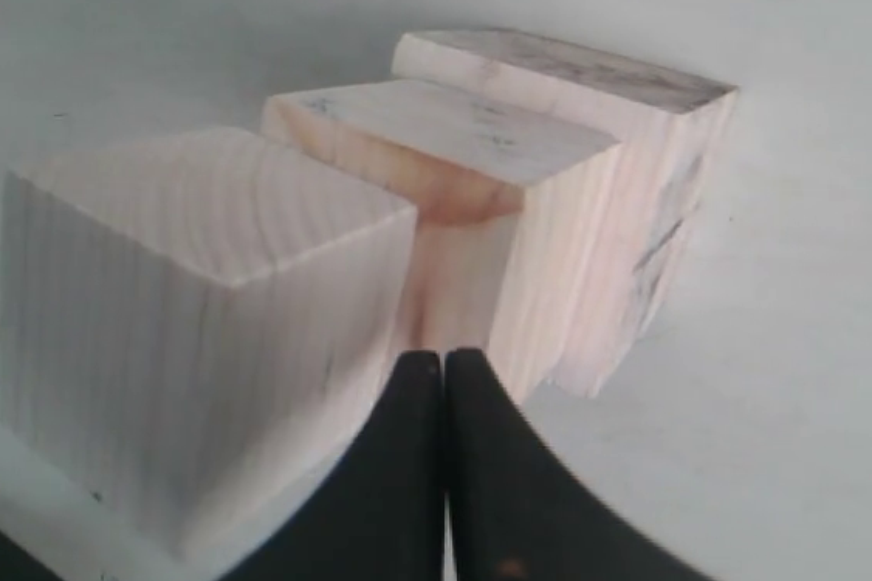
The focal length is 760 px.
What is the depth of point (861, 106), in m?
0.226
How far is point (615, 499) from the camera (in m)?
0.291
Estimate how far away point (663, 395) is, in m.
0.274
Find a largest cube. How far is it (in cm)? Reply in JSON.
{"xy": [203, 281], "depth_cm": 10.0}
